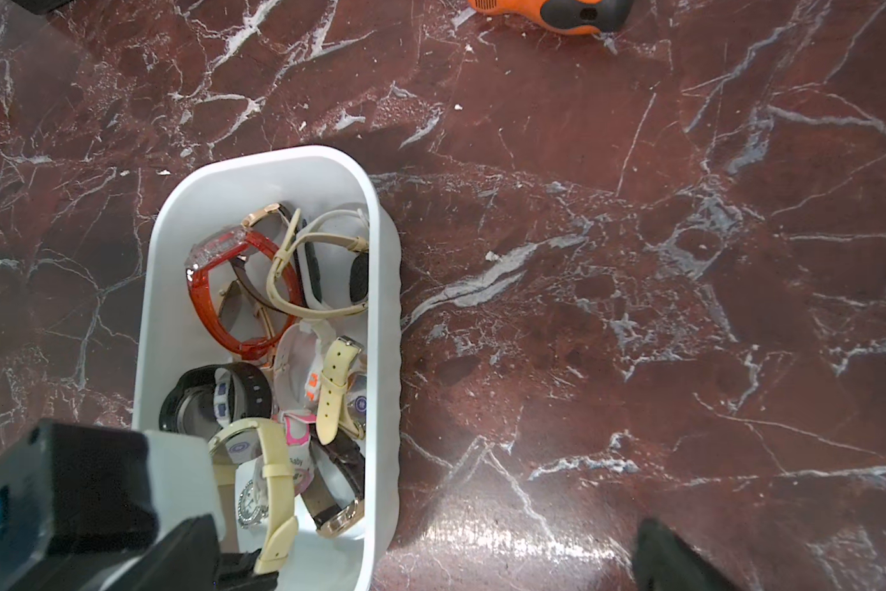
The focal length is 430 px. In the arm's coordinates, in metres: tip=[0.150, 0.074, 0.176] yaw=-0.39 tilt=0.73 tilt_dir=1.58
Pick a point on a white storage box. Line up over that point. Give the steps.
White storage box: at (314, 179)
Spot straight below the gripper: (512, 447)
Gap right in the image ≈ -0.110 m
Gap up in the image ≈ 0.148 m
Image right, in the arm's axes = (cos(yaw), sin(yaw)) = (cos(-0.39), sin(-0.39)) = (0.925, -0.380)
Image up, in the arm's axes = (-sin(yaw), cos(yaw)) = (0.380, 0.925)
Move = gap right × image right + gap up × image up = -0.110 × (0.925, -0.380) + 0.148 × (0.380, 0.925) = (-0.046, 0.179) m
Goal = tip + move = (0.150, 0.074) + (-0.046, 0.179) = (0.104, 0.253) m
Distance to move = √((-0.046)² + 0.179²) = 0.185 m
Lined up before moving (within 0.02 m)? 0.185 ≥ 0.02, so no
